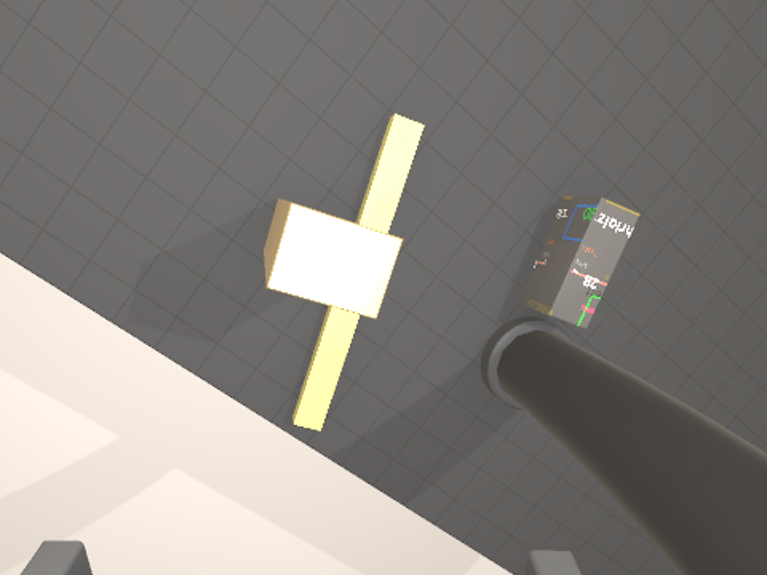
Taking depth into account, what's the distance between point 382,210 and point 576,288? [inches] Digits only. 6.9
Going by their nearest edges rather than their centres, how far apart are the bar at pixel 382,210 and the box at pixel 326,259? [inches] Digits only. 0.3
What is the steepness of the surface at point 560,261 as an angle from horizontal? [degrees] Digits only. 90
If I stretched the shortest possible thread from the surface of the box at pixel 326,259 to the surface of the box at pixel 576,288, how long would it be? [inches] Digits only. 7.1
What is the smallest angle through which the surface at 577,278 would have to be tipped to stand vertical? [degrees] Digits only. 89
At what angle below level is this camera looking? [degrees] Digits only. 74
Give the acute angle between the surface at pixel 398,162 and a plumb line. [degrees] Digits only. 90
